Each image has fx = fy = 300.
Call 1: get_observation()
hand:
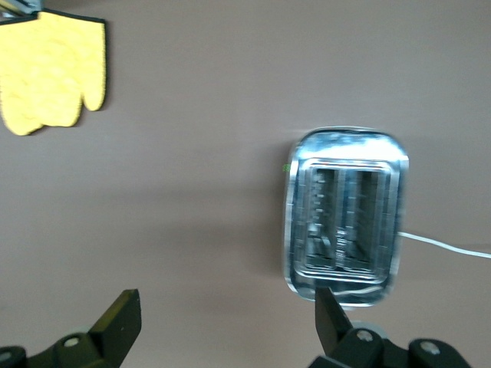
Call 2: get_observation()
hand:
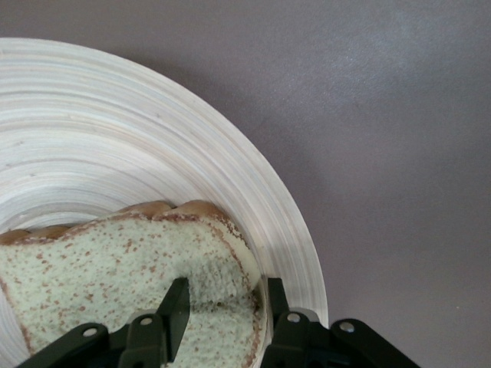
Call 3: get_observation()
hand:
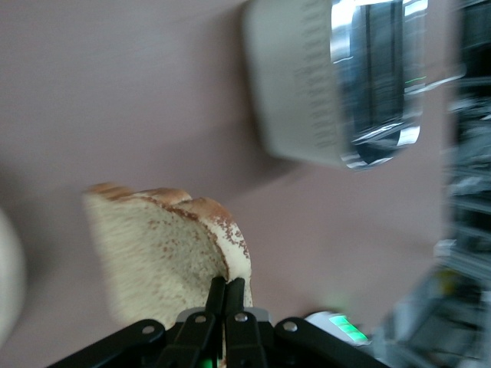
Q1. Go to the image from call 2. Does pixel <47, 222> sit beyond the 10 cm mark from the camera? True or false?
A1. true

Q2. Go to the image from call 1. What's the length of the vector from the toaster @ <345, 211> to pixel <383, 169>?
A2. 7.8 cm

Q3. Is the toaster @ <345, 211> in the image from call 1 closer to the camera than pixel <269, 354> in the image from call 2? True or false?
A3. false

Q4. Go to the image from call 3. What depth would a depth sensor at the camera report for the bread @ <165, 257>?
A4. 17.2 cm

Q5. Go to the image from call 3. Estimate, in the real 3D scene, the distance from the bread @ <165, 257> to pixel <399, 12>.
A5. 39.6 cm

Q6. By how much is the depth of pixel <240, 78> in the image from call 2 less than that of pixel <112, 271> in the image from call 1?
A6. 47.6 cm

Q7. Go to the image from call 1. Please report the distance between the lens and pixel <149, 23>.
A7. 59.3 cm

